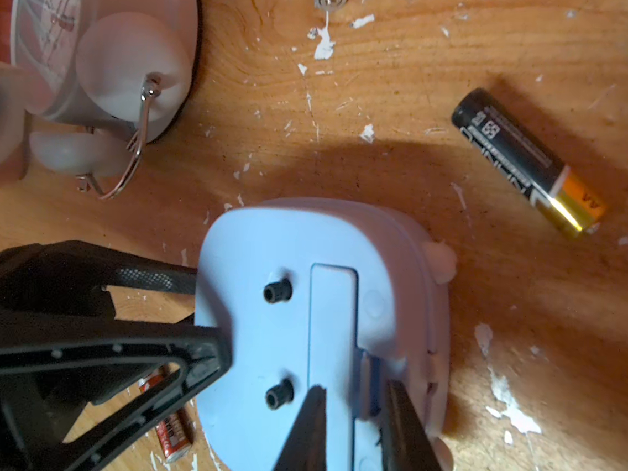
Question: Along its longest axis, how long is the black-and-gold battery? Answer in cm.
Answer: 4.9

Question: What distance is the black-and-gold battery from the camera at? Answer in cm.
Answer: 10.2

